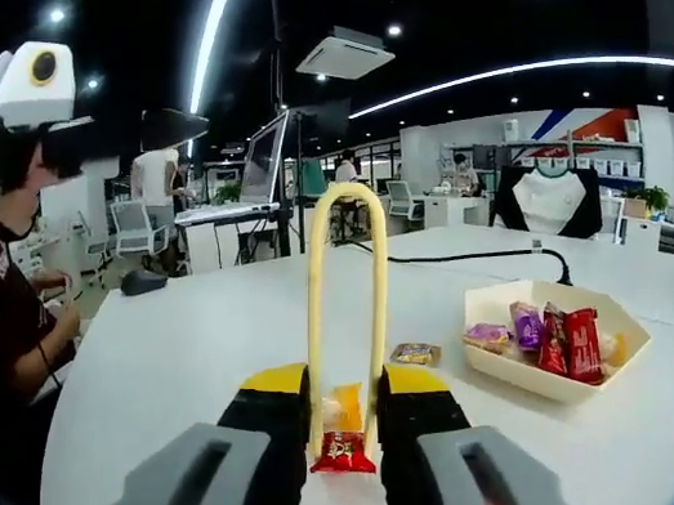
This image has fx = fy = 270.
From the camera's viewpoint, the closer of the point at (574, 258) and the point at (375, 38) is the point at (574, 258).
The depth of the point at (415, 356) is 0.216 m.
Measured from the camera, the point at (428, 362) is 0.209 m away.
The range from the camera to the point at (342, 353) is 0.241 m.
